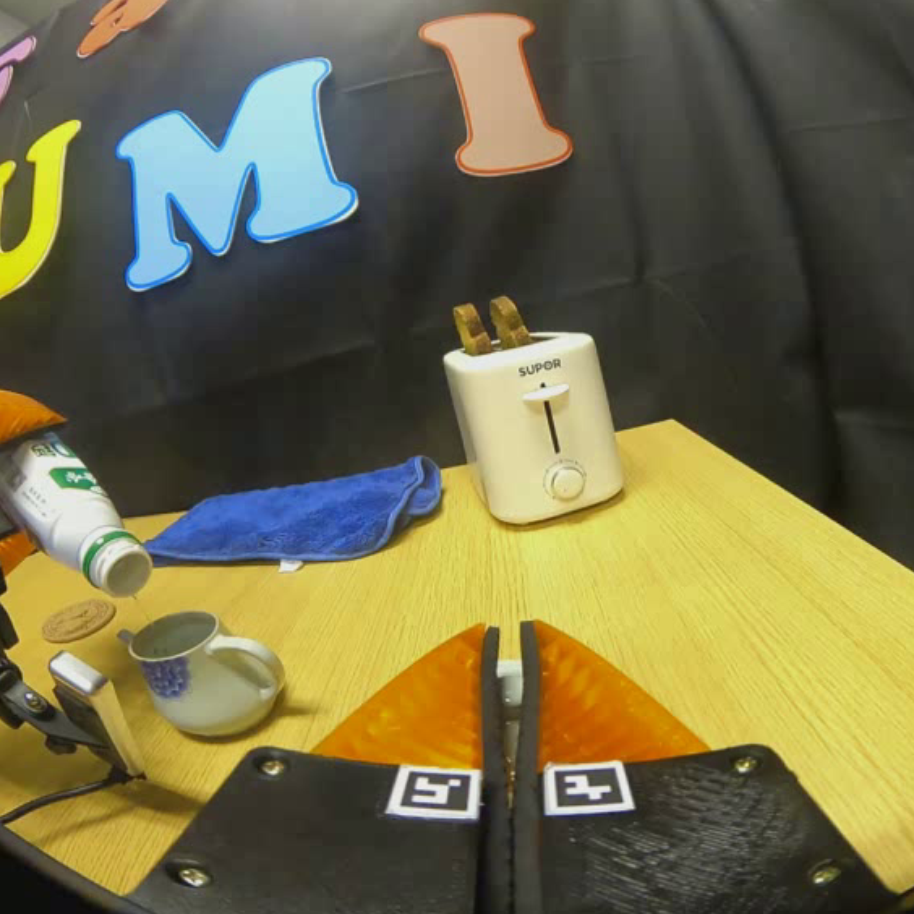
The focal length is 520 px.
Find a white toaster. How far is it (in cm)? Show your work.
Location: (524, 389)
Edges: (464, 442), (608, 409)
Size in pixels = √((608 - 464)² + (442 - 409)²) = 148 px
Actual size ≈ 12.4 cm
Distance from the camera = focal length × actual size / size in pixels = 520 × 12.4 / 148 = 43.6 cm
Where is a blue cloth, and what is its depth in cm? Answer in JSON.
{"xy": [321, 519], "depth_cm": 46.7}
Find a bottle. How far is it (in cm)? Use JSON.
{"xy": [55, 508], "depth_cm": 19.2}
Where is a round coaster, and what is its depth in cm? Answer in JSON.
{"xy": [83, 616], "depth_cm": 34.2}
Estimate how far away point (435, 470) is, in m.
0.579
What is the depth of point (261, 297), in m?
0.618
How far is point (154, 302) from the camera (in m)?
0.604
